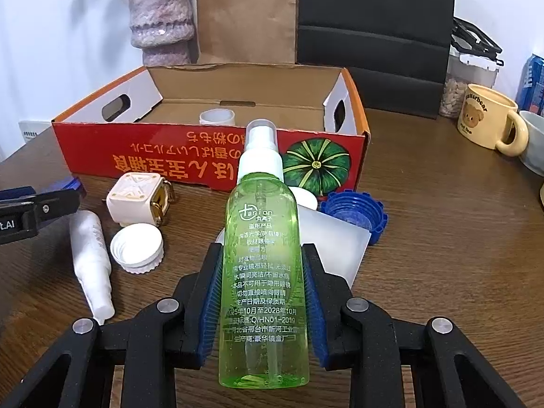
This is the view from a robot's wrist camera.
[INFO] the green spray bottle width estimate: 3cm
[INFO] farther of the red cardboard box and the green spray bottle: the red cardboard box
